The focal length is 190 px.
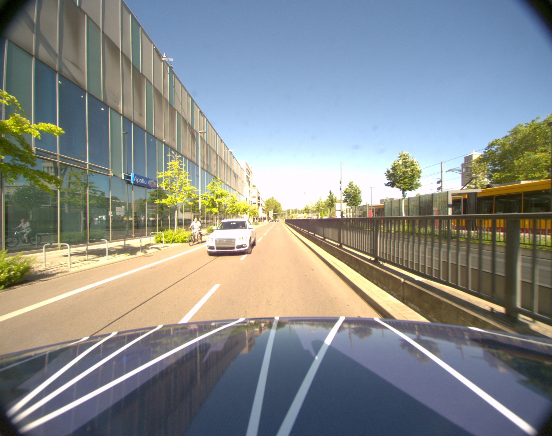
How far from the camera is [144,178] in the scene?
619 inches

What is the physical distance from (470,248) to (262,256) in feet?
23.9

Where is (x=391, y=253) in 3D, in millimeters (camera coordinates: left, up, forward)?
(-2187, -630, 3704)

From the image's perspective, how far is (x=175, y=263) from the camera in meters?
8.00

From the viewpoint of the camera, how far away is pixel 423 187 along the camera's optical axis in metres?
13.4

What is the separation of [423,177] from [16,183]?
1930cm

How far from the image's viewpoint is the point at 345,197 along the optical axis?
2484 centimetres

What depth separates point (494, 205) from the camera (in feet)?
42.0

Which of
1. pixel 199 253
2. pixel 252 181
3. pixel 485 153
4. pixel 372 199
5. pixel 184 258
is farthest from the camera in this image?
pixel 252 181

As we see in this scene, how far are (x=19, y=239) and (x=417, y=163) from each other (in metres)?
27.2

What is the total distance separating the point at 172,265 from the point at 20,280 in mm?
3618

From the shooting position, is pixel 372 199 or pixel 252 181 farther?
pixel 252 181

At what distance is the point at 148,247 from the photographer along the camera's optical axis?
493 inches

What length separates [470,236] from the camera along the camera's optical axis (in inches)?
82.2

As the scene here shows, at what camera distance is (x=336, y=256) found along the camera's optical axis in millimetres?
6436

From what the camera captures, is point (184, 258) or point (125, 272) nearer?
point (125, 272)

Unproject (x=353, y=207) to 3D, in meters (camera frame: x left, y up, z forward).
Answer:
(-10.67, 1.73, 27.21)

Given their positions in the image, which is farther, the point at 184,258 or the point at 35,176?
the point at 184,258

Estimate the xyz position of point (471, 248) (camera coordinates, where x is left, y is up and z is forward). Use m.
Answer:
(-2.15, -0.31, 2.14)

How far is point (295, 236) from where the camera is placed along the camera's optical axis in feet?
55.3

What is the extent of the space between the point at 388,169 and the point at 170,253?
51.8 ft

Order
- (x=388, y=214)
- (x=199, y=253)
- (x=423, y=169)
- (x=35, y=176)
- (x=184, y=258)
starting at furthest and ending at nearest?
(x=388, y=214)
(x=423, y=169)
(x=199, y=253)
(x=184, y=258)
(x=35, y=176)

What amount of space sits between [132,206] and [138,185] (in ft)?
5.62
